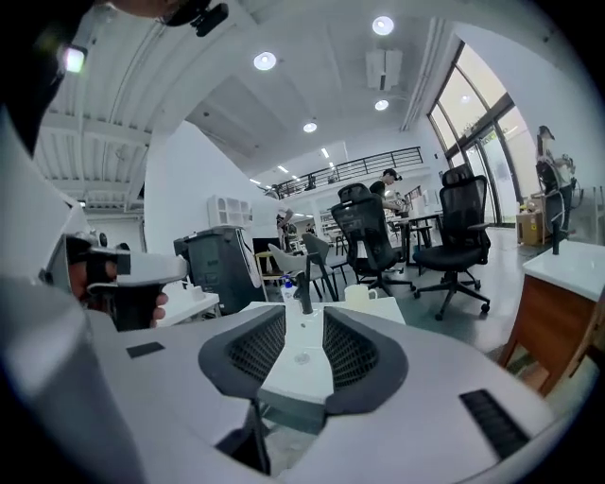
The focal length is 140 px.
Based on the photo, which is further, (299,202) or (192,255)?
(299,202)

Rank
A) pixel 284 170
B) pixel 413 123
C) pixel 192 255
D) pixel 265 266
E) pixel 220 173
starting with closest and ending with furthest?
pixel 192 255 → pixel 265 266 → pixel 220 173 → pixel 413 123 → pixel 284 170

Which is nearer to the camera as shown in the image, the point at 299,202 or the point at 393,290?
the point at 393,290

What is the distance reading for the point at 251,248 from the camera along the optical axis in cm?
176.8

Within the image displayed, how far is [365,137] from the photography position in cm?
490.9

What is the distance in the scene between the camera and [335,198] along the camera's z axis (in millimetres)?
6068

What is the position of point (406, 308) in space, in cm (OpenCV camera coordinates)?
(87.4, 58.9, 99.1)

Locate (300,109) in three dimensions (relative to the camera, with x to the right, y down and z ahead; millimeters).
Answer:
(-139, -4861, 4254)

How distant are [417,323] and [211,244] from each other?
1898 millimetres

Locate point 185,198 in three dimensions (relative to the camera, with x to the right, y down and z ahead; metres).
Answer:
(-2.112, -0.740, 2.085)

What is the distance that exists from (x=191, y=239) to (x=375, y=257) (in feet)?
6.020

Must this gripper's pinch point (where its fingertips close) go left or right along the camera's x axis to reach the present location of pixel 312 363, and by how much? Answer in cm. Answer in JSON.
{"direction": "right", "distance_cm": 2.9}

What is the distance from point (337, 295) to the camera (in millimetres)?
1521

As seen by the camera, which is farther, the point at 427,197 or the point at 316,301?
the point at 427,197

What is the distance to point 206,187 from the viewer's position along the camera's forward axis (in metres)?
2.589

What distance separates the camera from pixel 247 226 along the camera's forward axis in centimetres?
326.4

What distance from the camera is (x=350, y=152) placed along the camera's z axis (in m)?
5.344

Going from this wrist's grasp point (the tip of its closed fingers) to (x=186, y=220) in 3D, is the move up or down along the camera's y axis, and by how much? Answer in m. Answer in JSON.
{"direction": "up", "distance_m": 0.374}

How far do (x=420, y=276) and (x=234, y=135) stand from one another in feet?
24.950

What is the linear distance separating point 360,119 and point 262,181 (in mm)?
5611

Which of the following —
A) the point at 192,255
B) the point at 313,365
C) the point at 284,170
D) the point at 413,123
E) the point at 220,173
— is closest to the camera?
the point at 313,365

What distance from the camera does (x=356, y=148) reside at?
518.8 cm

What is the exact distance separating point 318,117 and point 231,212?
514.0 cm

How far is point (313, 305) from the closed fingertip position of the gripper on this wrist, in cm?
54.6

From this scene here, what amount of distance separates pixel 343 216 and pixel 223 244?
121.5 cm

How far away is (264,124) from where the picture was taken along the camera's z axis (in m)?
4.812

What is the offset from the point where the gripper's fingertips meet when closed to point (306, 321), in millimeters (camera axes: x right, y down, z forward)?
(18, 253, 381)
